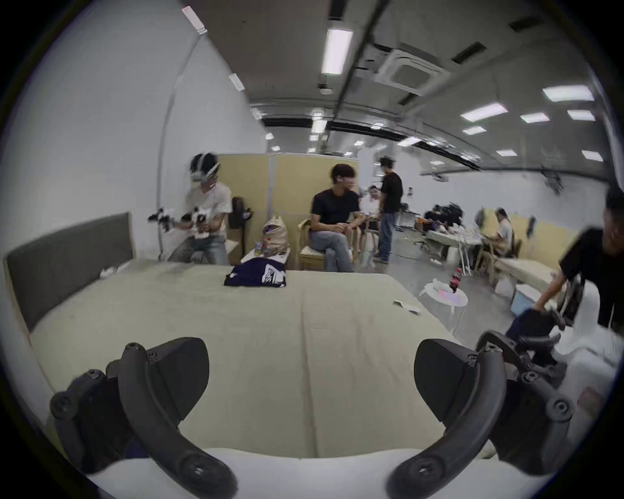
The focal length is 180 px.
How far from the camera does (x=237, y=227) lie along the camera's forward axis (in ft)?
6.121

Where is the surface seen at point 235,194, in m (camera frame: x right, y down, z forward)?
(-0.880, -0.647, 1.946)

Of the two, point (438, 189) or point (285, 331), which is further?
point (438, 189)

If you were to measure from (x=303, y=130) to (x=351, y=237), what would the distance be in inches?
255.02

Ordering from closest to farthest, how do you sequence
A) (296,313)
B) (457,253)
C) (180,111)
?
(296,313), (180,111), (457,253)

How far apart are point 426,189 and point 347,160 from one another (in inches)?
290.41

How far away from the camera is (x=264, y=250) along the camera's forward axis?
1826 millimetres

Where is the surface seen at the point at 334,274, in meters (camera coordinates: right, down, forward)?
(0.142, 0.153, 1.146)

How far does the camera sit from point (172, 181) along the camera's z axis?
1.515 metres

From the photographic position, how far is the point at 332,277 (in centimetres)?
109.6

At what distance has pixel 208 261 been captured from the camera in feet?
4.208

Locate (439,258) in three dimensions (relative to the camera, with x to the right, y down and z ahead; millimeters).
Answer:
(2834, 174, 3475)

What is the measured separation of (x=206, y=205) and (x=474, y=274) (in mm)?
4027

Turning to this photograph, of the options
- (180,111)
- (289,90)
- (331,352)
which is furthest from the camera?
(289,90)

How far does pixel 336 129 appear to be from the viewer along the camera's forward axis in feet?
19.207

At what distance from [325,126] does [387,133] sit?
247.9 cm

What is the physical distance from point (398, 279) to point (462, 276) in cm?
138.4

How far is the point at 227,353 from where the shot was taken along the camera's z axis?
1.541 ft

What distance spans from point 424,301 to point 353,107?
25.918 ft

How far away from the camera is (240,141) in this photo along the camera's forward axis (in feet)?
10.726

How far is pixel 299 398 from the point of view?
358 millimetres

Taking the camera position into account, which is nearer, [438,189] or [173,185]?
[173,185]

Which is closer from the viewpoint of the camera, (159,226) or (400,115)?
(159,226)
